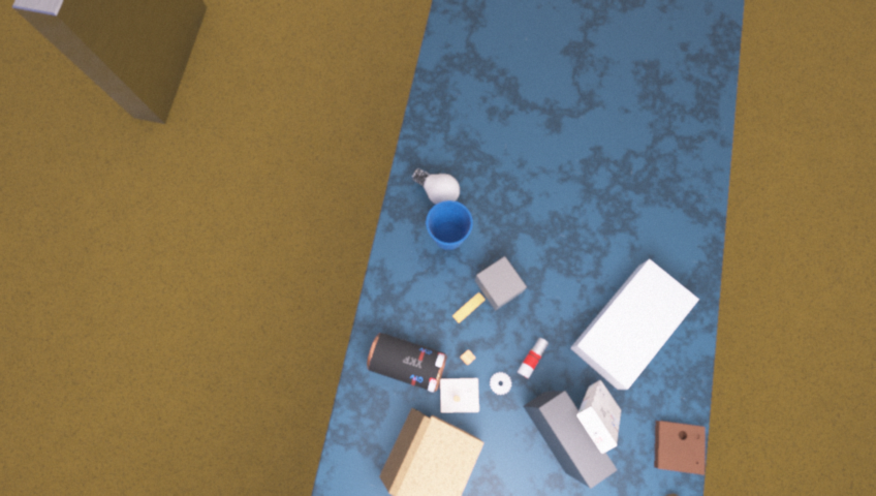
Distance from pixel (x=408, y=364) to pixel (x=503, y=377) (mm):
169 mm
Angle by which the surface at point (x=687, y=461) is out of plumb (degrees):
90 deg
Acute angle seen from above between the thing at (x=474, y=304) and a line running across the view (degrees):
42 deg
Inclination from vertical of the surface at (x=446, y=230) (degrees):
90 deg
